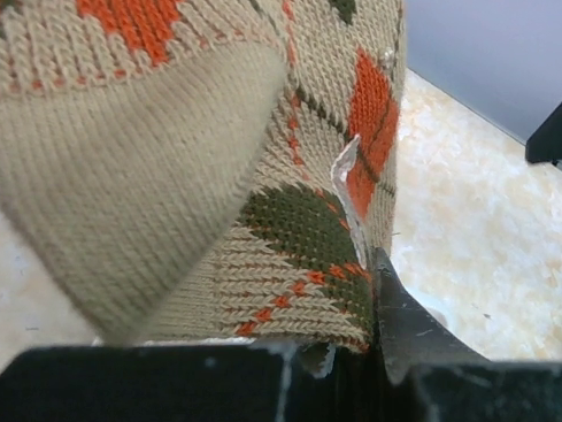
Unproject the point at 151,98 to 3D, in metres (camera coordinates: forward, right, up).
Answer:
(0.072, -0.018, 0.016)

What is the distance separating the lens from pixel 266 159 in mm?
78

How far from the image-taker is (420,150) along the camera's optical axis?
56.1cm

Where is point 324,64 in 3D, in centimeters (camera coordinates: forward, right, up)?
(8.6, 0.8, 2.5)

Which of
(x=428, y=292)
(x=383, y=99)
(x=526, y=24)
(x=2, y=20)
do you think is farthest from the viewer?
(x=526, y=24)

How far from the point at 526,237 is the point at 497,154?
0.410 ft

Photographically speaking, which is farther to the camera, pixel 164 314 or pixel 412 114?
pixel 412 114

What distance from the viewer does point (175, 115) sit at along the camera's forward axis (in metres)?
0.071

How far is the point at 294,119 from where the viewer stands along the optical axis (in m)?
0.083

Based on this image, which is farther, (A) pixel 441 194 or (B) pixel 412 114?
(B) pixel 412 114

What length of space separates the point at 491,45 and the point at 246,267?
0.678 metres

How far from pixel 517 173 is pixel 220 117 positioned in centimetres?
59.3

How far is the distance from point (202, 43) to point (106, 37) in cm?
1.3

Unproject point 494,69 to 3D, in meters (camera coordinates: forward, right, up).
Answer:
(0.655, 0.300, 0.199)

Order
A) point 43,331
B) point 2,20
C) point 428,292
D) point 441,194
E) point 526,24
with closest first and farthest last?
point 2,20
point 43,331
point 428,292
point 441,194
point 526,24

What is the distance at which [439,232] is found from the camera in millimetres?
492

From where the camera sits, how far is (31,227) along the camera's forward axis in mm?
70

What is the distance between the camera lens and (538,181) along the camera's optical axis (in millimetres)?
582

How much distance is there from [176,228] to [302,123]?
1.09 inches

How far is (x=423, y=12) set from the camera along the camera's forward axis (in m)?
0.668

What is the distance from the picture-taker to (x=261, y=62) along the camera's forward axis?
7.7 centimetres

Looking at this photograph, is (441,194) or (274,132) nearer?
(274,132)
